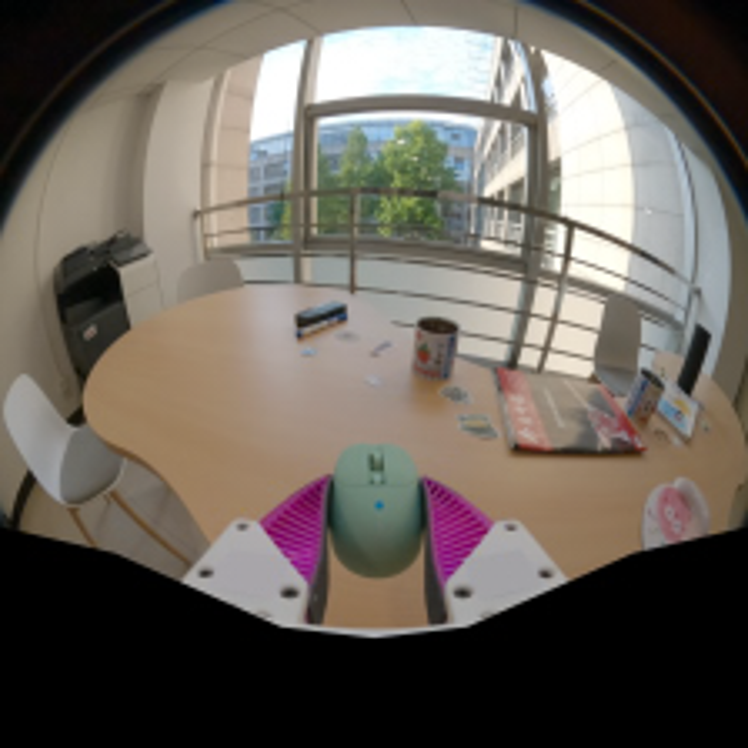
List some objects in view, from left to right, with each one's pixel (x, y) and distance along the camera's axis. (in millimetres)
- white chair: [212, 275], 1230 mm
- patterned cup: [435, 338], 443 mm
- red board game box: [542, 412], 399 mm
- white chair: [619, 332], 1064 mm

